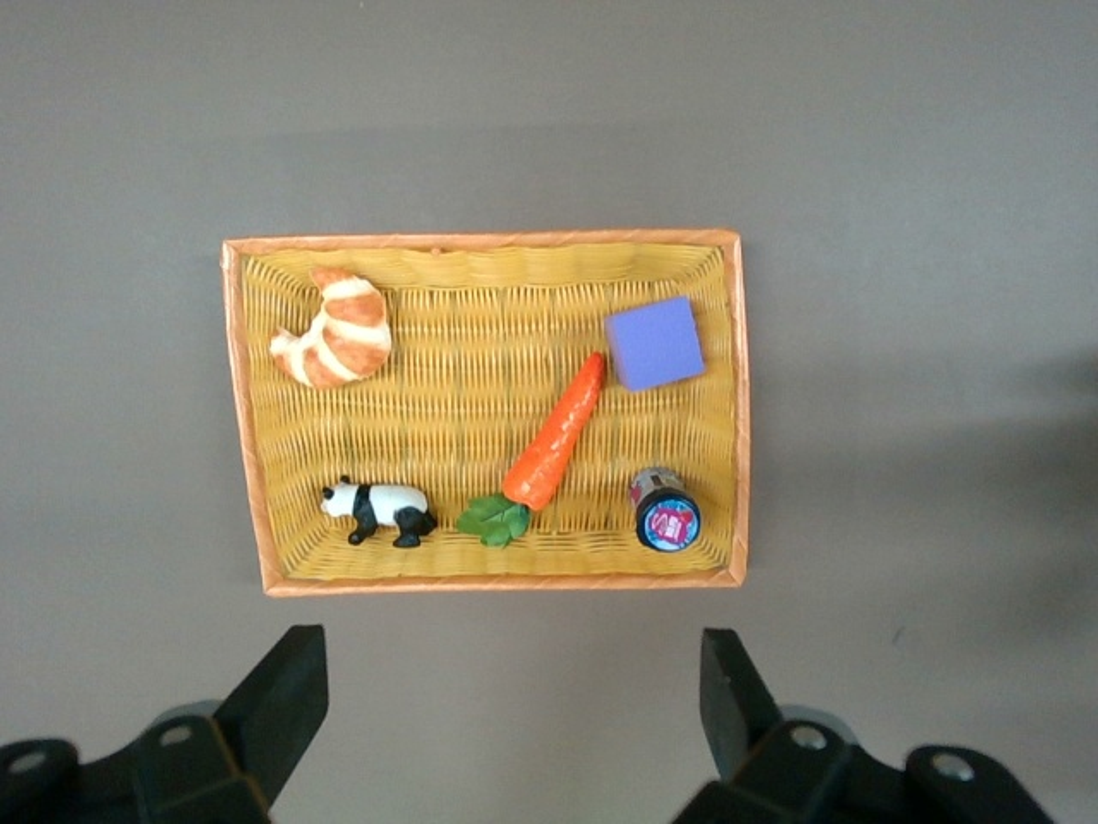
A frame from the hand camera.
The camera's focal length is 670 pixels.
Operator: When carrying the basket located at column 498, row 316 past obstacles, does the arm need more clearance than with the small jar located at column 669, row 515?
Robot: yes
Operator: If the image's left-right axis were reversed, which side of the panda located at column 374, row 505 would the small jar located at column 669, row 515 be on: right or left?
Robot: left
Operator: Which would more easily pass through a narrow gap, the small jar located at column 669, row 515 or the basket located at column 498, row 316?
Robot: the small jar
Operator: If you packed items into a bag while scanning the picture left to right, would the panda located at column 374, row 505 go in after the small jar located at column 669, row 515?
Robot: no
